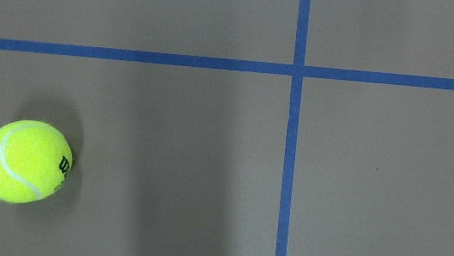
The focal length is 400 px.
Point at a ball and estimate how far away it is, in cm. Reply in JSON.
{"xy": [35, 151], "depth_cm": 31.2}
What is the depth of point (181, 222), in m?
0.370
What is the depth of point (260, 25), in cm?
36.5
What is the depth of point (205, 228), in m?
0.370
